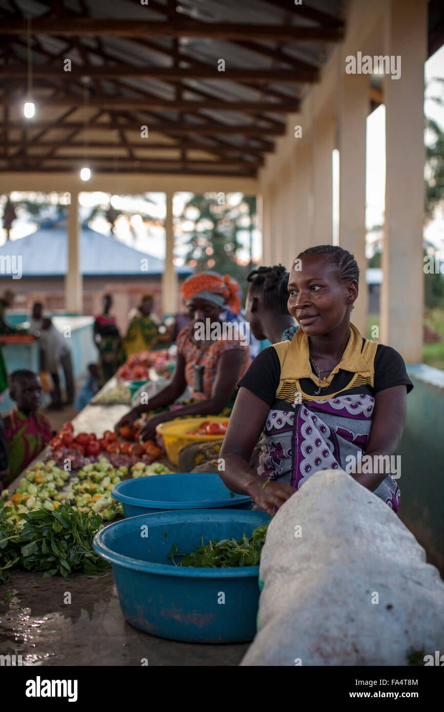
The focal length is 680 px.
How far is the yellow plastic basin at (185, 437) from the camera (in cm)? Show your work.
Opposite edges: (165, 452), (228, 418)
True size: about 33.9 cm
Size in pixels = sqrt((228 - 165)^2 + (452 - 418)^2) = 72 px
Distance from the camera = focal length * true size / size in pixels = 680 * 33.9 / 72 = 320.2 cm
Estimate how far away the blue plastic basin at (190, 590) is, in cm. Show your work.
Opposite edges: (96, 535), (251, 639)
True size: about 42.1 cm
Size in pixels = sqrt((251 - 96)^2 + (639 - 535)^2) = 187 px
Distance from the camera = focal length * true size / size in pixels = 680 * 42.1 / 187 = 153.1 cm
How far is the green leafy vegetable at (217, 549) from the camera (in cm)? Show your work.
Opposite edges: (169, 557), (266, 535)
True size: about 24.7 cm
Size in pixels = sqrt((266 - 169)^2 + (557 - 535)^2) = 99 px
Distance from the camera = focal length * true size / size in pixels = 680 * 24.7 / 99 = 169.7 cm
